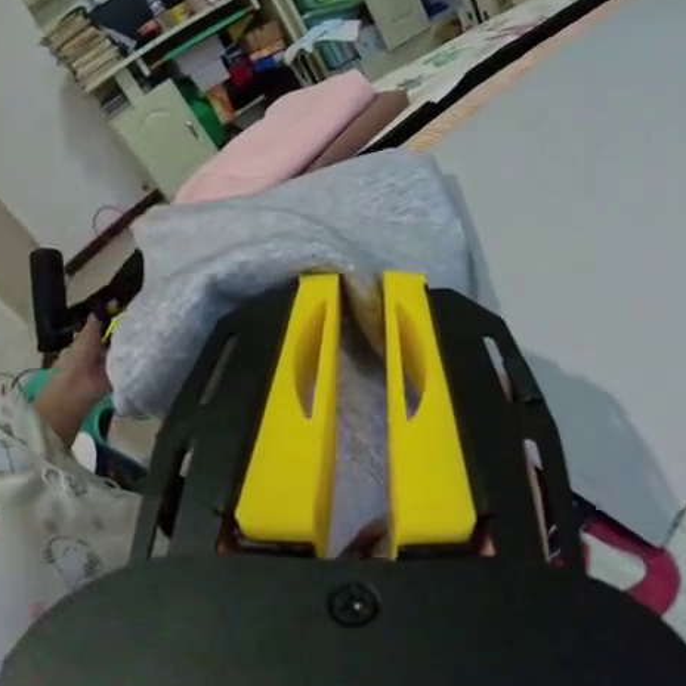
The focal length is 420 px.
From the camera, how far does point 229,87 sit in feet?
7.51

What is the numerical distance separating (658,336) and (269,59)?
2.60 m

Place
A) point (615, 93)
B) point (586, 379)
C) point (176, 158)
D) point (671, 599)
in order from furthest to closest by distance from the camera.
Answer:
point (176, 158) → point (615, 93) → point (586, 379) → point (671, 599)

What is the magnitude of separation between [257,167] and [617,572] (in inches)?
24.50

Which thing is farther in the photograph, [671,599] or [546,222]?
[546,222]

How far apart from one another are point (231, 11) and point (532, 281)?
2617 millimetres

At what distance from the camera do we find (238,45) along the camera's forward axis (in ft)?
7.11

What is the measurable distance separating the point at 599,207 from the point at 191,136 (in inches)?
94.52

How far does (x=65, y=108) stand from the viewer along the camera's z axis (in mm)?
2157

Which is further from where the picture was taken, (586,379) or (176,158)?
(176,158)

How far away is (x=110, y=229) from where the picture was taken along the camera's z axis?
2811 mm

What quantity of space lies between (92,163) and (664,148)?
3.19m

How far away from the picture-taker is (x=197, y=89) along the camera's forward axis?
2.15 meters

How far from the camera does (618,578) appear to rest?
16.8 centimetres

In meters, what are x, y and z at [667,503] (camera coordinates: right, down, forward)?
(0.165, 0.089, 0.170)

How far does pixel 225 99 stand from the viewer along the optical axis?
7.515ft

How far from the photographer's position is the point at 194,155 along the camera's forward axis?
221.1cm

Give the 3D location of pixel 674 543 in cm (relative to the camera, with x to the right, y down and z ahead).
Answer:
(16.4, 10.7, 15.9)

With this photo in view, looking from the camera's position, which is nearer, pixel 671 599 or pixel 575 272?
pixel 671 599

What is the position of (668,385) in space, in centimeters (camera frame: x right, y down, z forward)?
(19.0, 3.1, 20.1)

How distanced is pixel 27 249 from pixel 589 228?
3.13 m

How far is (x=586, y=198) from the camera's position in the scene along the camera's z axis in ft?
1.01

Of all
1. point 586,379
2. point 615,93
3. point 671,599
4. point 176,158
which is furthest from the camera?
point 176,158
